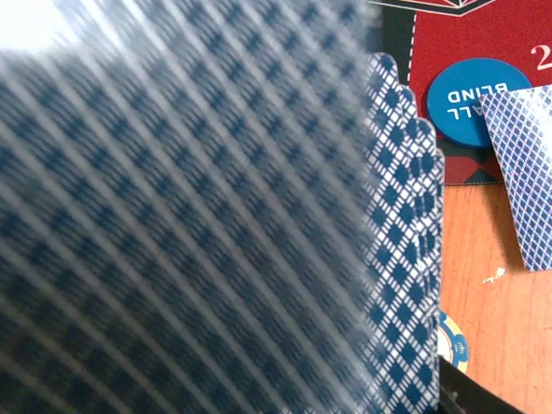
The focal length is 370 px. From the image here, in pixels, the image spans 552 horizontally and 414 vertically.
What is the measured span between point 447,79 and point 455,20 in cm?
4.0

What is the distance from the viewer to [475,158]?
6.98 inches

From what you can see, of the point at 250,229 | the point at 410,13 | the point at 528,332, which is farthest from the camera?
the point at 410,13

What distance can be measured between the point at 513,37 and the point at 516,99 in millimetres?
41

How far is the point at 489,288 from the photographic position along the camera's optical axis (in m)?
0.16

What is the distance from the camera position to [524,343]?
0.508 feet

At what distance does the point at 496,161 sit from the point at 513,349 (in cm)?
8.4

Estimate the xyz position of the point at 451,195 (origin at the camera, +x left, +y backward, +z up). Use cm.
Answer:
(-8.5, -17.8, 0.6)

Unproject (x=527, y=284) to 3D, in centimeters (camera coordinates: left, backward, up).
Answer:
(-11.0, -16.0, -3.4)

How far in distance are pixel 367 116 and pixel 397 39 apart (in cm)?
17.7

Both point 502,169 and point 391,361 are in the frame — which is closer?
point 391,361

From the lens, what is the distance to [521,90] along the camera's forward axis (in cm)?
17.4

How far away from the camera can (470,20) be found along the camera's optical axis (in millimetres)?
198

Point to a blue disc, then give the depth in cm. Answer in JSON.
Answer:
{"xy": [478, 101], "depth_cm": 18.1}

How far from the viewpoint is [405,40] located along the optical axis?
0.20m

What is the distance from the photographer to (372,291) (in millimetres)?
58

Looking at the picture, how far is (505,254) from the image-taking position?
166 mm
